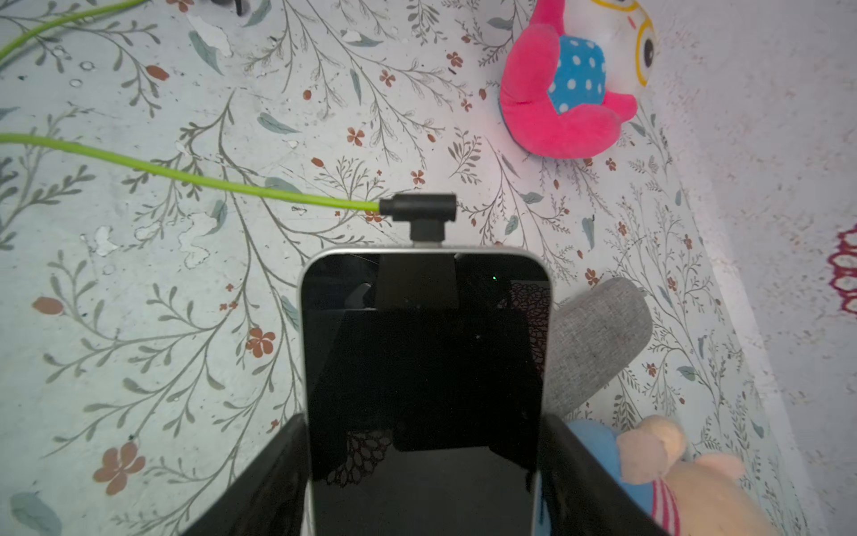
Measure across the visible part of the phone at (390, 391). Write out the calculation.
Actual size ~ 7.5 cm
Edges: (304, 392), (541, 391)
Apparent size = sqrt((541 - 304)**2 + (392 - 391)**2) = 237 px
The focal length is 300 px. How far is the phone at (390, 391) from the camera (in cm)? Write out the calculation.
Depth = focal length * actual size / apparent size = 300 * 7.5 / 237 = 9.5 cm
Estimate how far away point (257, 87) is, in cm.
20.7
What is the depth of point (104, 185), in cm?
16.1
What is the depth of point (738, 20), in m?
0.374
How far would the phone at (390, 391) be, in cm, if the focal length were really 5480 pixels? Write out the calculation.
Depth = focal length * actual size / apparent size = 5480 * 7.5 / 237 = 173.4 cm
